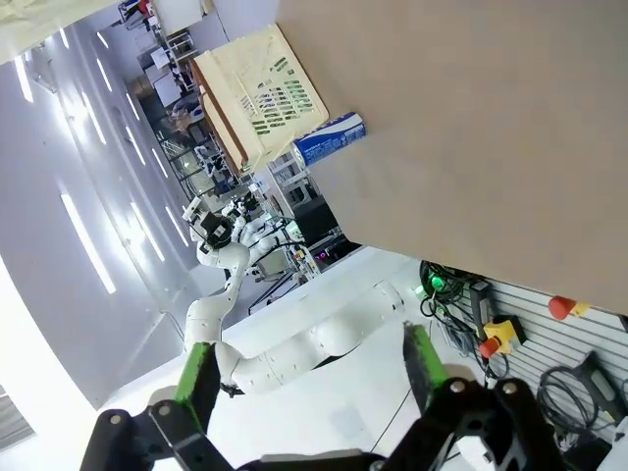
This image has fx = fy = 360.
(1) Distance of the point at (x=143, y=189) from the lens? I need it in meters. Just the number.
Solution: 5.32
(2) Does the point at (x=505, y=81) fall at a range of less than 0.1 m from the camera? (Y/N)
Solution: N
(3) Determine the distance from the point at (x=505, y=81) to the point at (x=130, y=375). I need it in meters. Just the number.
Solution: 3.25
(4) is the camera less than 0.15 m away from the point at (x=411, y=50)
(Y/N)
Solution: N
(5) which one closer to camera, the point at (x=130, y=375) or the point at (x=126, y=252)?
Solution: point at (x=130, y=375)
